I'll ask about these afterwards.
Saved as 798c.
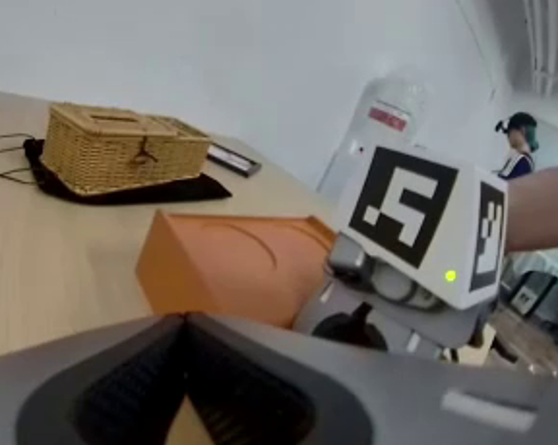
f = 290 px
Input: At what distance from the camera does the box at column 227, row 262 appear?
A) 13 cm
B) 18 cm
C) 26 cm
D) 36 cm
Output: C
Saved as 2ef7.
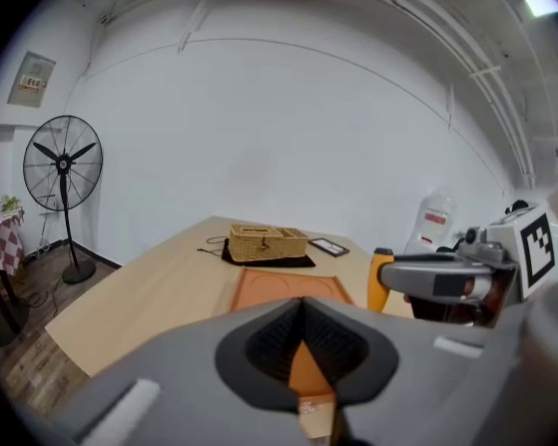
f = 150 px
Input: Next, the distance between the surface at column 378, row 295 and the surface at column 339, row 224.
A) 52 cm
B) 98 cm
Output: B
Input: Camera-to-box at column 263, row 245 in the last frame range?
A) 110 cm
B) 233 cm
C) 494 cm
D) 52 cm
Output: D
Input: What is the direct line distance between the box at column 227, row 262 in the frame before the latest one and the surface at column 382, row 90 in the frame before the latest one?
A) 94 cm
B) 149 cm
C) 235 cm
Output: B
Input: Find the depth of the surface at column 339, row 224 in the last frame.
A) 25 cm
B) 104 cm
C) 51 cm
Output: B
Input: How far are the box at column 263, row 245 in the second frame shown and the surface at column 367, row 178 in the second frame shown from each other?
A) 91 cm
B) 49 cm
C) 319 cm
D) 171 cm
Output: A
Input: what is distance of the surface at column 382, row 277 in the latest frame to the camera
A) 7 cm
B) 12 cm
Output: B
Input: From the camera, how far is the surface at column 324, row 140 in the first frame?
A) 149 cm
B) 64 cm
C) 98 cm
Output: A
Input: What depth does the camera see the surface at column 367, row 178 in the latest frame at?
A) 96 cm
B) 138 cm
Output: A
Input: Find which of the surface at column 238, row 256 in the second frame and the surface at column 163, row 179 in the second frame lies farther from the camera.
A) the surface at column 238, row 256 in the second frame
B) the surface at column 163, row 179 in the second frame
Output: B
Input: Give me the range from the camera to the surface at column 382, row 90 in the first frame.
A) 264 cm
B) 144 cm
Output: B
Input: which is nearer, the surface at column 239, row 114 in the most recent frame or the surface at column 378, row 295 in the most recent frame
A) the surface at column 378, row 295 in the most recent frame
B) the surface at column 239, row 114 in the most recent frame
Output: A
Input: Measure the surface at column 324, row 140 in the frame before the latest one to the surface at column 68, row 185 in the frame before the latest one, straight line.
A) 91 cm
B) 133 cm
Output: B
